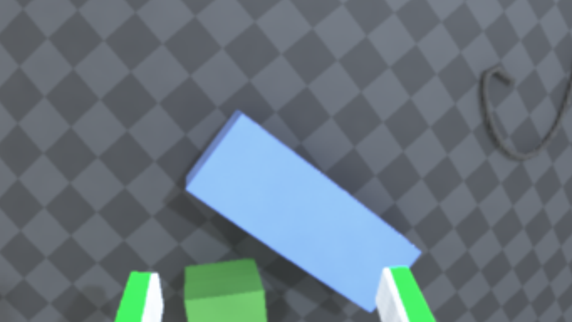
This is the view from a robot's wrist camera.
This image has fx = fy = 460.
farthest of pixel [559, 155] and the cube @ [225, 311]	pixel [559, 155]
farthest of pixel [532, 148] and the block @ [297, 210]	pixel [532, 148]
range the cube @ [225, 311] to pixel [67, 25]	4.7 inches
